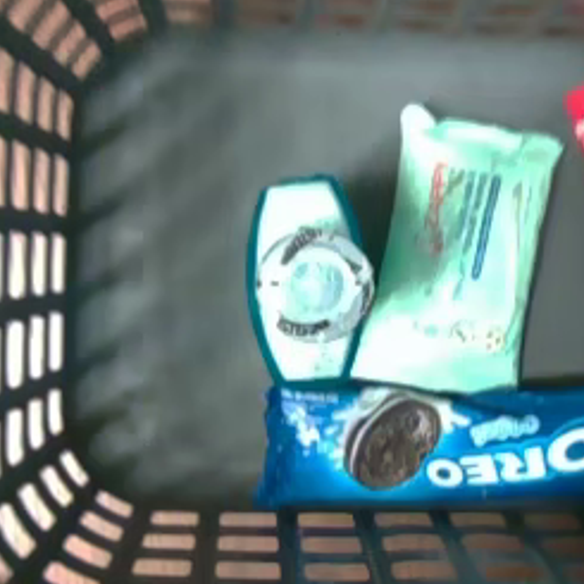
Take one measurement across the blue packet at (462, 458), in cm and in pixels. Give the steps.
Physical span ~ 5.1 cm
Edges: (462, 398), (462, 503)
Apparent span = 503 - 398 = 105 px
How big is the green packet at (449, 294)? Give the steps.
Physical span ~ 12.8 cm
Edges: (432, 389), (482, 124)
Apparent span = sqrt((482 - 432)**2 + (389 - 124)**2) = 270 px
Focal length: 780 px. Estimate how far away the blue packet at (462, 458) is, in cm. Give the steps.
Distance = focal length * physical span / apparent span = 780 * 5.1 / 105 = 37.9 cm
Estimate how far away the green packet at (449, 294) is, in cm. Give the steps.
Distance = focal length * physical span / apparent span = 780 * 12.8 / 270 = 37.0 cm
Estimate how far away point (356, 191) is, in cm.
38.5
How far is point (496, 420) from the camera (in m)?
0.360
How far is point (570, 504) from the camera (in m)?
0.371
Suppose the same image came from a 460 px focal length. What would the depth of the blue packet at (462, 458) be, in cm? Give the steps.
Distance = focal length * physical span / apparent span = 460 * 5.1 / 105 = 22.3 cm
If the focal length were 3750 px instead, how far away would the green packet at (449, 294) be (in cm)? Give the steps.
Distance = focal length * physical span / apparent span = 3750 * 12.8 / 270 = 177.8 cm
